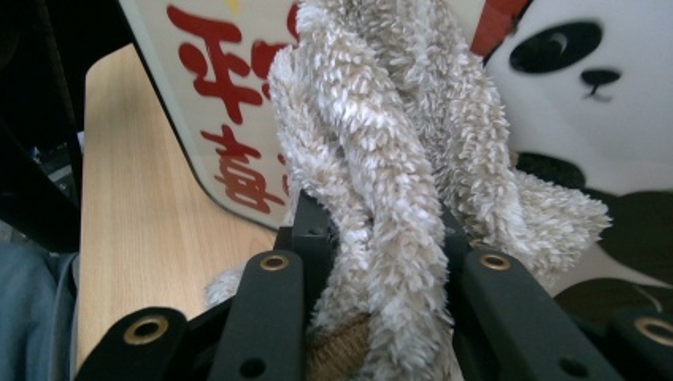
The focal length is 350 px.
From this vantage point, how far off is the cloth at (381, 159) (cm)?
7.7 cm from the camera.
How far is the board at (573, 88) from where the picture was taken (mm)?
81 mm from the camera.
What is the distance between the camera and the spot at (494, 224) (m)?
The spot at (494, 224) sits about 0.087 m away.
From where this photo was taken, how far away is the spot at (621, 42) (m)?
The camera is 0.071 m from the spot at (621, 42).
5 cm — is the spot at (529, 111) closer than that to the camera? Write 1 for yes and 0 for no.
0
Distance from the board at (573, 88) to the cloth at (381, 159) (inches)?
Approximately 2.0 in.
